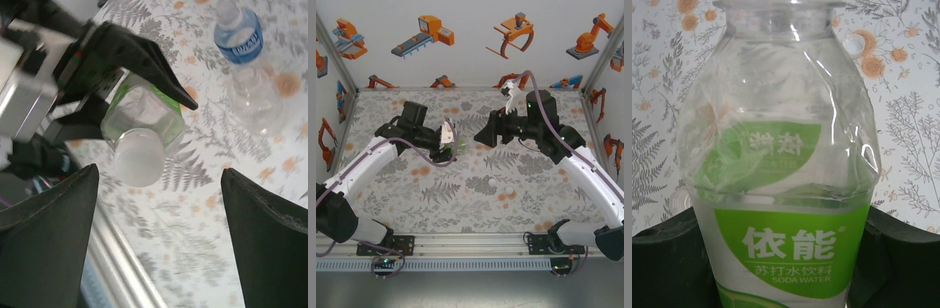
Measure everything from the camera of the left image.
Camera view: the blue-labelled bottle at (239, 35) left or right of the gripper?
Right.

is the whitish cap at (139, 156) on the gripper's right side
No.

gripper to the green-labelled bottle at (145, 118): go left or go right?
Left.

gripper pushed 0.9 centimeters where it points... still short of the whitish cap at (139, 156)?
Yes.

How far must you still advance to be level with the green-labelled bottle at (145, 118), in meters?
0.063 meters.

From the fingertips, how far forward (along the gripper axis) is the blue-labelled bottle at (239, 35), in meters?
0.250 meters.

